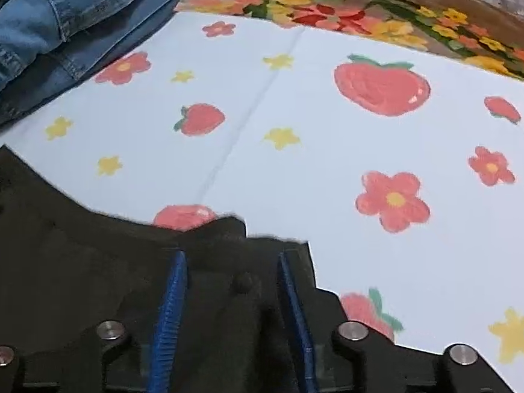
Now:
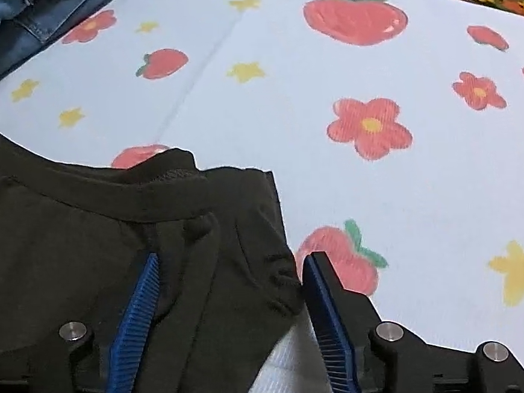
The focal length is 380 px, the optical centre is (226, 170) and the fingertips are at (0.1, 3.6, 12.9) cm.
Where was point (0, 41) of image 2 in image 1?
[33, 74]
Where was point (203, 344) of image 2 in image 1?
[241, 384]
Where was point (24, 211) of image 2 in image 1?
[66, 258]
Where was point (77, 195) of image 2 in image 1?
[121, 249]
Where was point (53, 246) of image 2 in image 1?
[99, 300]
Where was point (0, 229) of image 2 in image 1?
[41, 276]
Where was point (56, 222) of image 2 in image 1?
[100, 273]
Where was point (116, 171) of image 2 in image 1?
[160, 230]
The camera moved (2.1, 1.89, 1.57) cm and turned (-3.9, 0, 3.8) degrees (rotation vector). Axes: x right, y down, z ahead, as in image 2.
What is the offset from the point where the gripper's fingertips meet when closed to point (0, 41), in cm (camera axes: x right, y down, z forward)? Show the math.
In image 1: (33, 74)
Lens distortion: too large to triangulate
Depth by eye ≈ 25.9 cm
Right of the camera ≈ -18.6 cm
Down from the camera ≈ -10.6 cm
Offset = (right, down, depth) − fingertips = (-18.6, -10.6, 25.9) − (0.1, 3.6, 12.9) = (-18.7, -14.2, 13.0) cm
Would the fingertips close on that exact spot? no
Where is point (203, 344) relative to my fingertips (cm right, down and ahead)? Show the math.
In image 1: (241, 384)
Lens distortion: too large to triangulate
Depth by eye ≈ 11.9 cm
Right of the camera ≈ -0.8 cm
Down from the camera ≈ 5.9 cm
Offset = (right, down, depth) − fingertips = (-0.8, 5.9, 11.9) − (0.1, 3.6, 12.9) = (-0.9, 2.3, -1.0) cm
Would the fingertips close on that exact spot? no
